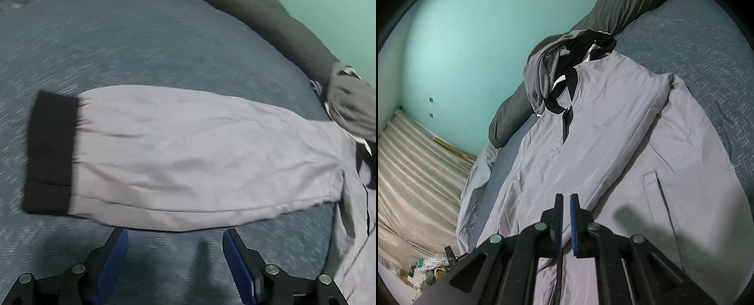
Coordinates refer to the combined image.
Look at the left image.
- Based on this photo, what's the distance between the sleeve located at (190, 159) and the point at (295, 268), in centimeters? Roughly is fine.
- 19 cm.
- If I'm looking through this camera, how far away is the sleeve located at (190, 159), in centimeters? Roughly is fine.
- 19 cm.
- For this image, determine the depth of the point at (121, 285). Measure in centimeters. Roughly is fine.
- 12 cm.
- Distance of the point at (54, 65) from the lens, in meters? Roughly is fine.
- 0.21 m.
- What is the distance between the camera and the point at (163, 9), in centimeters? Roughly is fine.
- 48 cm.
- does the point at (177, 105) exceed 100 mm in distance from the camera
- Yes.
